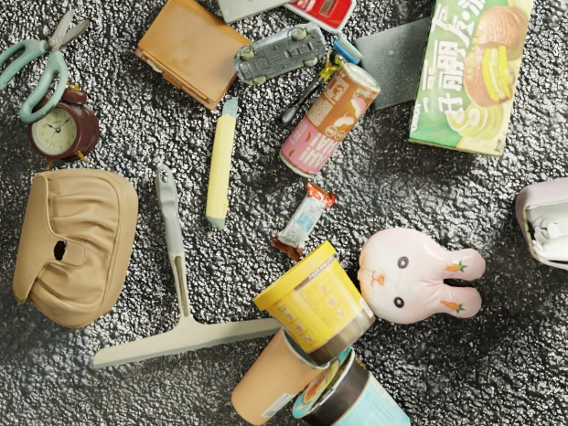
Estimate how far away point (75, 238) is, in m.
1.050
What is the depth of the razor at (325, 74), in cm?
108.0
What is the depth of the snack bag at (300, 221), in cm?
108.8
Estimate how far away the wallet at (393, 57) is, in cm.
106.3
